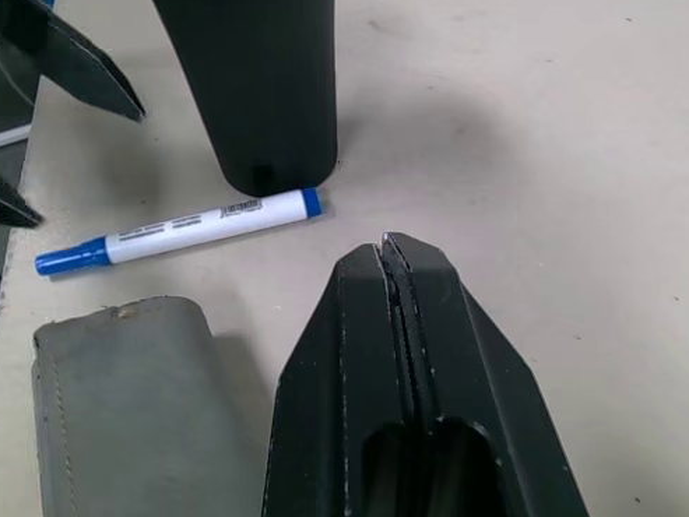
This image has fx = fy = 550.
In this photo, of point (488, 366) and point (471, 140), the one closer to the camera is point (488, 366).
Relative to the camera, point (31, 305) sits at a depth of 0.231 metres.
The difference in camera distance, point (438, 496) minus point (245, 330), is -0.148 metres.
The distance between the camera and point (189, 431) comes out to 0.163 metres.
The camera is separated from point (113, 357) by 0.174 metres.
